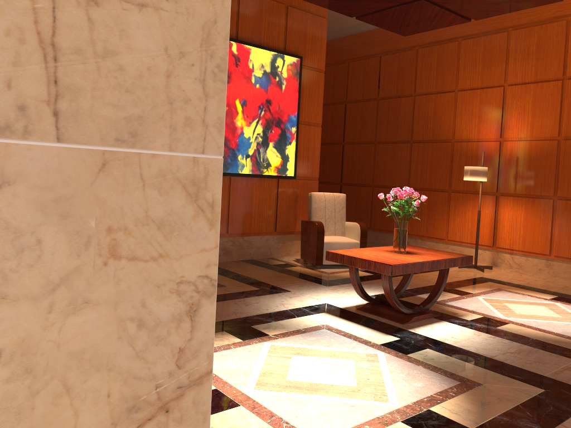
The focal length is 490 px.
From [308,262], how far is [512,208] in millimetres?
3061

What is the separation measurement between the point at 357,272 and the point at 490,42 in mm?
4964

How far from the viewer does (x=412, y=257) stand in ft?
13.8

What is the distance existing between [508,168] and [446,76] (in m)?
1.85

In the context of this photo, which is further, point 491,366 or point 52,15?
point 491,366

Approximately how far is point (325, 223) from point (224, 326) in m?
3.25

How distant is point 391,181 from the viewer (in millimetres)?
8798

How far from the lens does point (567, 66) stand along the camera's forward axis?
6.57m

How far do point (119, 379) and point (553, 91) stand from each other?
731 centimetres

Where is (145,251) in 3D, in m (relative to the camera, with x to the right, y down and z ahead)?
(-0.21, 0.09, 0.76)

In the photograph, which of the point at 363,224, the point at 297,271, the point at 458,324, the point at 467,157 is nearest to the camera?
the point at 458,324

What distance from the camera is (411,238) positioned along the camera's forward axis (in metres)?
8.51

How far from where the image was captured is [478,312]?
459 centimetres

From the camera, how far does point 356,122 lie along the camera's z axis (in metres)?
9.48

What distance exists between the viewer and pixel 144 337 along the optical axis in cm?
76

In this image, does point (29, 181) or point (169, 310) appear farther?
point (169, 310)

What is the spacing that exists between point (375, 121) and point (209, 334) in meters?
8.61

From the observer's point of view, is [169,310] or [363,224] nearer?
[169,310]

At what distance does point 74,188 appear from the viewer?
68 centimetres

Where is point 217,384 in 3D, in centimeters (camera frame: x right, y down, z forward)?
(-38, 105, 272)

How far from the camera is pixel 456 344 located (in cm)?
362

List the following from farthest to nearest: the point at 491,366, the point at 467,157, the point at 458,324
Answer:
1. the point at 467,157
2. the point at 458,324
3. the point at 491,366

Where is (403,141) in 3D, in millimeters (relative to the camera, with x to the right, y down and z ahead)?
(2068, -915, 8622)
